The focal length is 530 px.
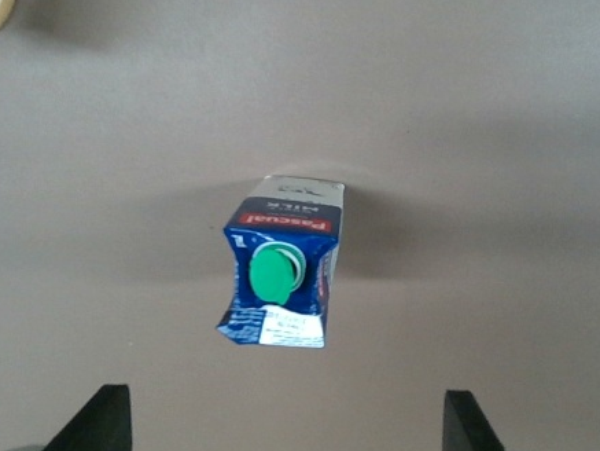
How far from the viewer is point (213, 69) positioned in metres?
0.482

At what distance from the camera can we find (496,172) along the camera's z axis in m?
0.485

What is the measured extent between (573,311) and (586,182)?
0.129 m

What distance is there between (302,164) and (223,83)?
10.3cm

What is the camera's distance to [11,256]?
544 millimetres

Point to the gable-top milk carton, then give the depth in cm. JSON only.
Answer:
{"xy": [279, 266], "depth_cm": 31.0}

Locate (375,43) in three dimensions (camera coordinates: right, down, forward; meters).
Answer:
(0.067, -0.161, 0.465)

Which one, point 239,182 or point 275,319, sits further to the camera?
point 239,182

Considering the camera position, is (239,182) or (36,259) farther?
(36,259)

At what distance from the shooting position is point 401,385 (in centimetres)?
54.7

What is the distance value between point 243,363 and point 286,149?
0.742 feet

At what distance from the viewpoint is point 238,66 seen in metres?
0.480

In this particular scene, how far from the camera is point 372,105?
478 mm

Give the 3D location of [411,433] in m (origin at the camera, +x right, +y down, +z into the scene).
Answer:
(0.118, 0.220, 0.560)

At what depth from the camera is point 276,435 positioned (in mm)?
573

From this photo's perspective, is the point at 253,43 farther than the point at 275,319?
Yes

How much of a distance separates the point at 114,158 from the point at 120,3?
0.458ft

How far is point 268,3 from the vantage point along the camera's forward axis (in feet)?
1.522
